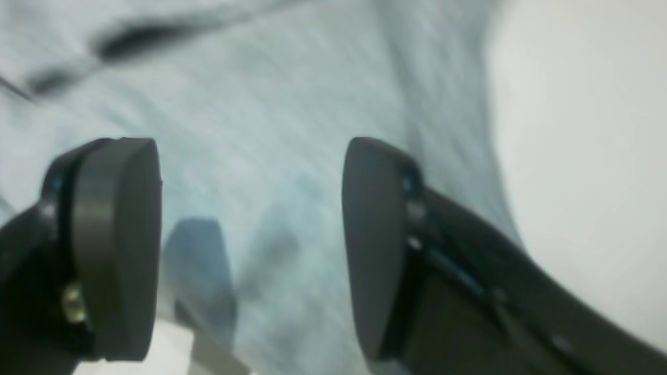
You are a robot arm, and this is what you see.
Relative to the camera, the spot at (397, 80) sits at a depth of 18.2 cm.
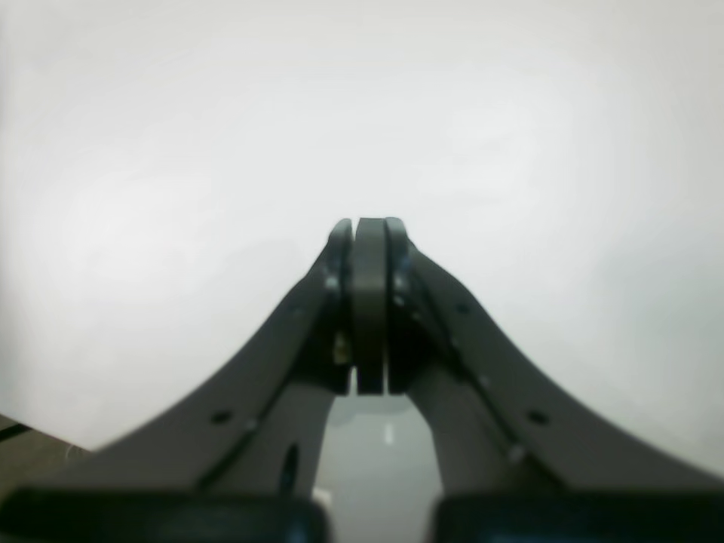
Relative to the camera, the spot at (110, 23) sits at a depth of 21.0 cm.
